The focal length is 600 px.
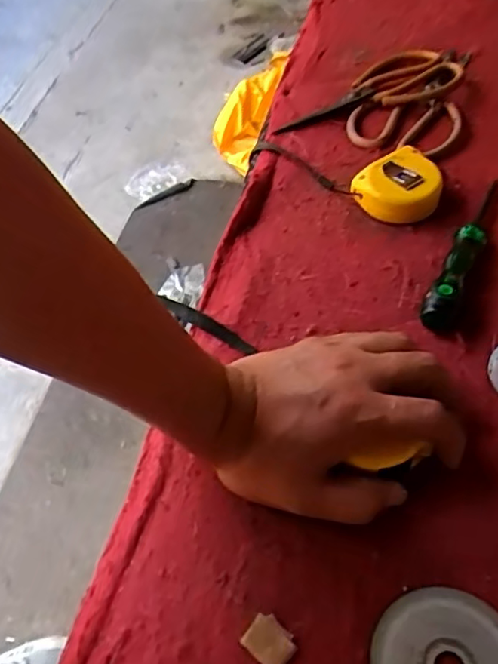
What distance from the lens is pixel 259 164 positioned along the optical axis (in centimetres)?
58.4

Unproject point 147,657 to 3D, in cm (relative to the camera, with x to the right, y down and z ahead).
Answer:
(-5.5, 17.5, 33.0)

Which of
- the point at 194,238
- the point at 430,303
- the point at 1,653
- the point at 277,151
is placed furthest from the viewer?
the point at 194,238

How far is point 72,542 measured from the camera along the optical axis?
1.218 m

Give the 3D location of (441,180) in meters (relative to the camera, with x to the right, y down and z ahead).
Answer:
(0.166, -0.131, 0.517)

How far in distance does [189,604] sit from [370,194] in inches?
13.85

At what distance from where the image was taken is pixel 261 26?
222.0 centimetres

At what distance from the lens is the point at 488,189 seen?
0.537 metres

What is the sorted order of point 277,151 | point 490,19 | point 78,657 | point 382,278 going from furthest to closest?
1. point 490,19
2. point 277,151
3. point 382,278
4. point 78,657

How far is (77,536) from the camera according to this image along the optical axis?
122.5 cm

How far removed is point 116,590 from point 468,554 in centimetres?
20.3

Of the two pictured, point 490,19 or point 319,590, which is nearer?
point 319,590

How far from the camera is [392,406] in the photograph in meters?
0.352

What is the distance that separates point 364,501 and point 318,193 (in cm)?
30.3

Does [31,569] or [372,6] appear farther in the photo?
[31,569]

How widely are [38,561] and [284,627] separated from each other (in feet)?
3.346

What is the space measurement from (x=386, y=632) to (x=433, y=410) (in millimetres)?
123

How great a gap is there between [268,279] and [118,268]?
0.647ft

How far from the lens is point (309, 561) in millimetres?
353

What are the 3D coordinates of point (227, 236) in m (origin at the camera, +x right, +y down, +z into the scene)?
(-0.018, -0.082, 0.515)

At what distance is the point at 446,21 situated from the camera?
0.737 metres

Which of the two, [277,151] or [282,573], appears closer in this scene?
[282,573]

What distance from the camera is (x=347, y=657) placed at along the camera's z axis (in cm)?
32.4
